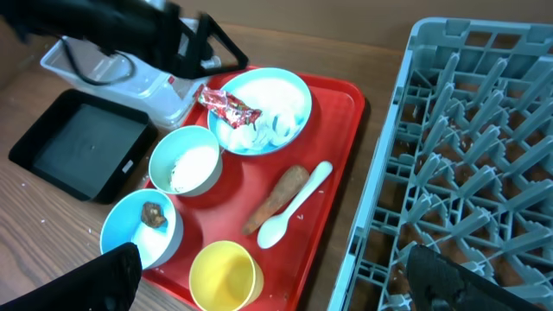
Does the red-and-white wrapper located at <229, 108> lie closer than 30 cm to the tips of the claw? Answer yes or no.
no
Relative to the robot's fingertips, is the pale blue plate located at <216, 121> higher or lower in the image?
higher
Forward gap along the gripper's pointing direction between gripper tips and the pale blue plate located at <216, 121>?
~16.3 in
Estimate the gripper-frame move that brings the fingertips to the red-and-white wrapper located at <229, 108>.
left by 3.1 in, then down by 2.3 in, then forward by 15.9 in
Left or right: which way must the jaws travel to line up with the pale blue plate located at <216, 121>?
left
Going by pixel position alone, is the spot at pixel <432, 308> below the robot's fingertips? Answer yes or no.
yes
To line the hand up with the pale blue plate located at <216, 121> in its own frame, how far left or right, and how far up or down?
left by 4.2 in, then down by 3.3 in
